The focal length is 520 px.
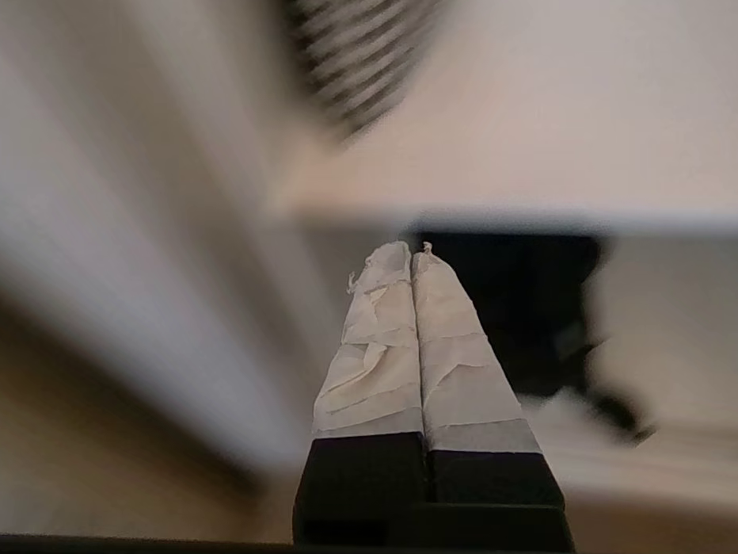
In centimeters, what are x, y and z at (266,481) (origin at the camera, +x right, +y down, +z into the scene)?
(-16.9, 33.4, 83.4)

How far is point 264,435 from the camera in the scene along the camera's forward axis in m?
0.676

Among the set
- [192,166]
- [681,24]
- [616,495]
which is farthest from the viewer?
[616,495]

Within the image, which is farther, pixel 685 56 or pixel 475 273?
pixel 475 273

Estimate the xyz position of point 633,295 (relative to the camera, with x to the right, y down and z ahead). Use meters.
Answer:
(0.450, 0.031, 0.886)

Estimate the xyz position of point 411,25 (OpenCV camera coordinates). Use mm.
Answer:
(38, -231, 478)

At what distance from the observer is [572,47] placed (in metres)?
0.535

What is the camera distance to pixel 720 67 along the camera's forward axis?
488 millimetres

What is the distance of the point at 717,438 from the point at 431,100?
2.114 ft

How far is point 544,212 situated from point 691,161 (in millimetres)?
131

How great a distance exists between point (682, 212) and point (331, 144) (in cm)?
30.2

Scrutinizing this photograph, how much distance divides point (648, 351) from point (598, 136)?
1.669 ft

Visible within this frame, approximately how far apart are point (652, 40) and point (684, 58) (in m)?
0.039

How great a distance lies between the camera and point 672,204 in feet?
1.324

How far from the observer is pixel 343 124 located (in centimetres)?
48.3

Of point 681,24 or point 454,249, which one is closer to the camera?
point 681,24

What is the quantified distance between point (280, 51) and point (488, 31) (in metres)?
0.248

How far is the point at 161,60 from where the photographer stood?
0.333 metres

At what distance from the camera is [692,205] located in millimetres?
401

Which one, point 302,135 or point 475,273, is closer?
point 302,135

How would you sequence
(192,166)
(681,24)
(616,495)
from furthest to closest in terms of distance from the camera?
1. (616,495)
2. (681,24)
3. (192,166)

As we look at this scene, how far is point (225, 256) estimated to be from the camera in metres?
0.452

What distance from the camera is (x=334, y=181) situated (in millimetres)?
465
